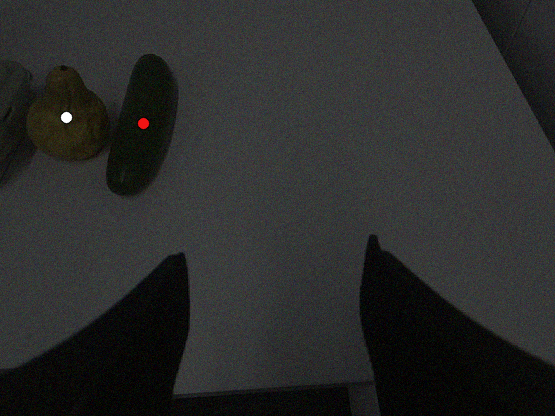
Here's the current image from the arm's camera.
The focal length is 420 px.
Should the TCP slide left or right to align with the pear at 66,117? Confirmed: left.
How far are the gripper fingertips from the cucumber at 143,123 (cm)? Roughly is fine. I estimate 32 centimetres.
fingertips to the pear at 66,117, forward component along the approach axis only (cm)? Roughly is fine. 28 centimetres from the fingertips.
